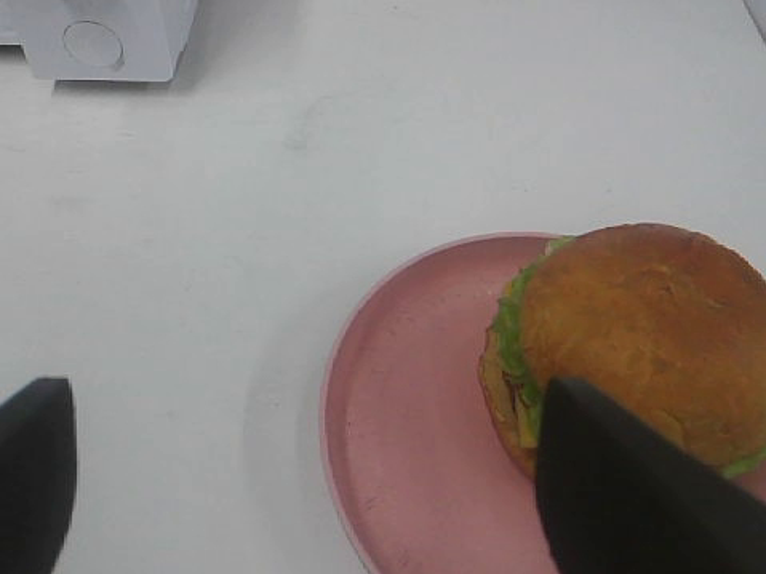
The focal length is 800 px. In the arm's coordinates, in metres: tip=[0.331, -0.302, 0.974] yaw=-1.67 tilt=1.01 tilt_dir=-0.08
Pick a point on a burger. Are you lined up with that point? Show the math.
Burger: pixel (643, 342)
Going straight down, the gripper lands: below the picture
Error right in the picture ≈ 0.123 m
Error up in the picture ≈ 0.094 m
Picture right, in the arm's axes = (cos(yaw), sin(yaw)) = (cos(-1.67), sin(-1.67)) = (-0.099, -0.995)
Picture up, in the arm's axes = (-sin(yaw), cos(yaw)) = (0.995, -0.099)
Move = error right * picture right + error up * picture up = 0.123 * (-0.099, -0.995) + 0.094 * (0.995, -0.099) = (0.081, -0.132) m
Goal = tip + move = (0.331, -0.302) + (0.081, -0.132) = (0.412, -0.434) m
Length of the move = sqrt(0.081^2 + (-0.132)^2) = 0.155 m
Lined up (within 0.02 m)? 0.155 >= 0.02, so no
